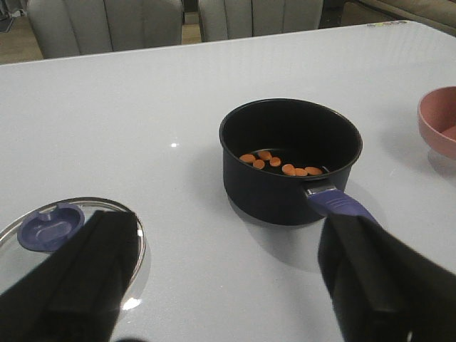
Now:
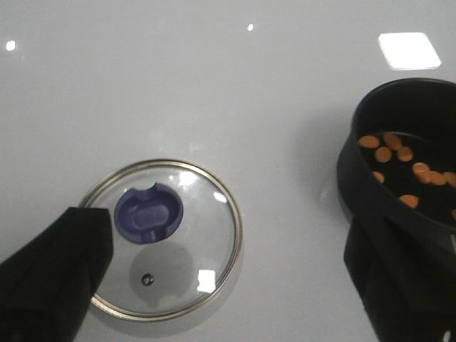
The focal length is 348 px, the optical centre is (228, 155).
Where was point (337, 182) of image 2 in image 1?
[225, 188]
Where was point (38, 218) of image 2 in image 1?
out of view
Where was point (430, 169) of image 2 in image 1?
[295, 167]
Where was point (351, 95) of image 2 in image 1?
hidden
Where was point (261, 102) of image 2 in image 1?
[157, 147]
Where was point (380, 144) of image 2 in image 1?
[256, 158]
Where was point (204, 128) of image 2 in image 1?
[108, 173]
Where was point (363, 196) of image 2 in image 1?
[239, 182]
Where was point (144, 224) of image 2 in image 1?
[48, 238]
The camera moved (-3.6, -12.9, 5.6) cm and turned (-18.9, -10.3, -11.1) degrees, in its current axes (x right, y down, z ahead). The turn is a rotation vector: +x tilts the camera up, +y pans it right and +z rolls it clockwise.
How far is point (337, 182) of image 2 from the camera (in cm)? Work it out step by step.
Match in image 1: (225, 188)
Lens distortion: small
With the camera's turn undone = (225, 188) rotated by (18.9, 10.3, 11.1) degrees = (294, 77)
Parallax in y = 77 - 182 = -105 px
Pixels from centre = 77 - 155 = -78 px
Depth = (focal length * move down - pixels from centre * move ahead) / parallax = (348 * (-12.9) - (-78) * 5.6) / (-105) = (-4489.2 - (-436.8)) / (-105) = -4052.4 / (-105) = 38.6 cm
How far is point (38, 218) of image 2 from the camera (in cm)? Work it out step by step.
Match in image 1: out of view, so can't triangulate
Depth: about 36.6 cm
